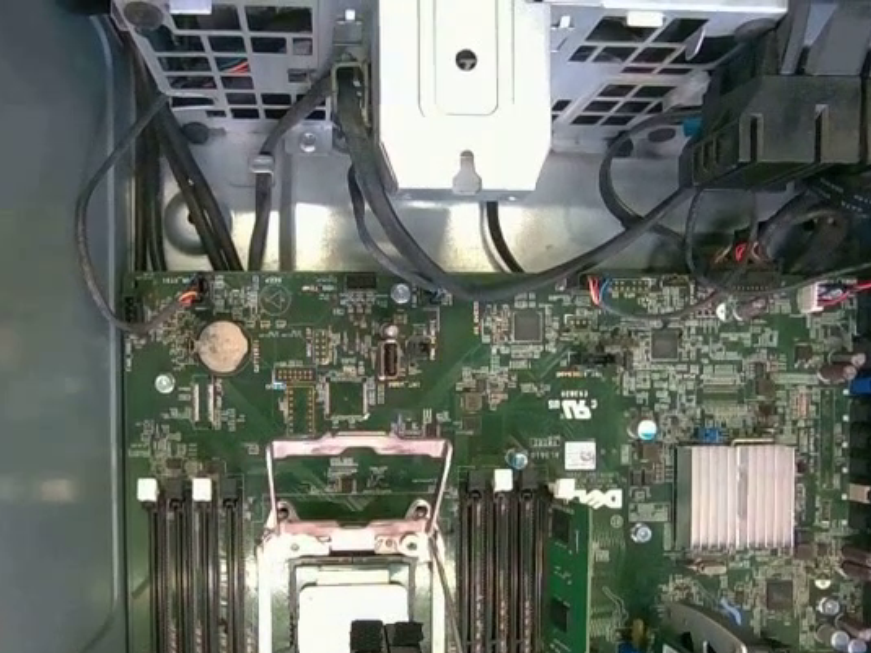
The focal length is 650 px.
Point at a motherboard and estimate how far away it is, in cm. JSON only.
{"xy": [686, 582], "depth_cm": 26.9}
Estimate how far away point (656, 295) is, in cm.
26.6
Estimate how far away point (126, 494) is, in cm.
25.7
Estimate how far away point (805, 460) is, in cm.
27.0
